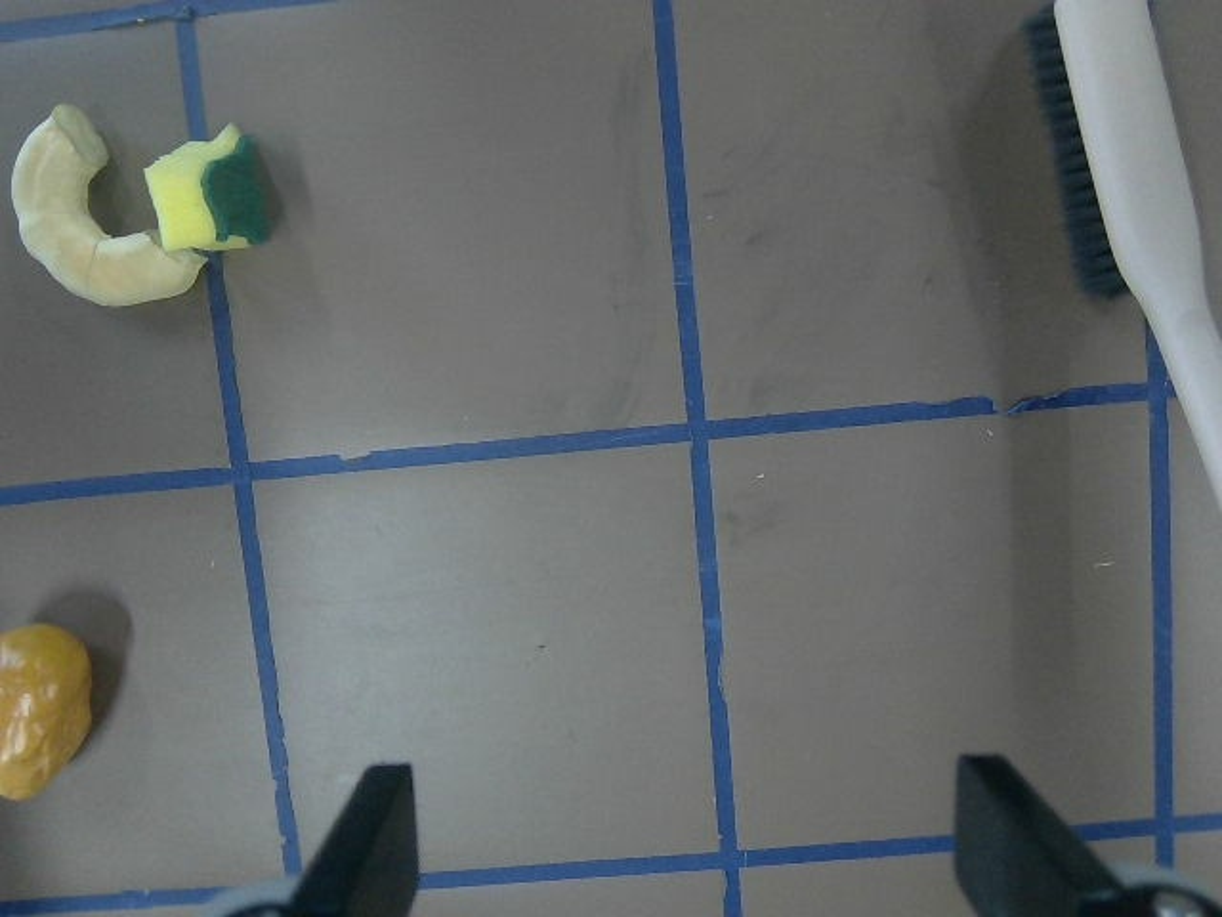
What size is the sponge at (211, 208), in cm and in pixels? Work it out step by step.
Actual span: about 5.5 cm
Edge pixels: (197, 142), (221, 250)
Apparent span = sqrt((221 - 197)^2 + (250 - 142)^2) = 111 px
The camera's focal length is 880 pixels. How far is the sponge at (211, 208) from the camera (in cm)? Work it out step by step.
Depth = focal length * actual span / apparent span = 880 * 5.5 / 111 = 43.6 cm
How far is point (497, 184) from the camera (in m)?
0.45
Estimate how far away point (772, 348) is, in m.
0.46
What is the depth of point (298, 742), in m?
0.49
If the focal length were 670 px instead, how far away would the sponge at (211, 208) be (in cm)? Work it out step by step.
Depth = focal length * actual span / apparent span = 670 * 5.5 / 111 = 33.2 cm
